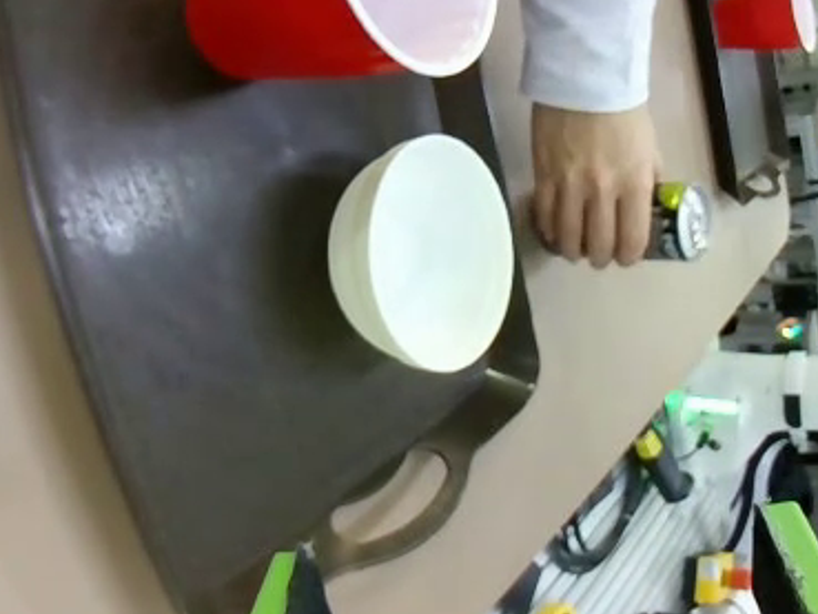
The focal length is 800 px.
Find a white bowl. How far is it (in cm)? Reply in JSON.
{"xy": [422, 251], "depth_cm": 37.6}
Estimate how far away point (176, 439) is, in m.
0.30
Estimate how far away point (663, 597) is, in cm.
108.7
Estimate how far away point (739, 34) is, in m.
0.94
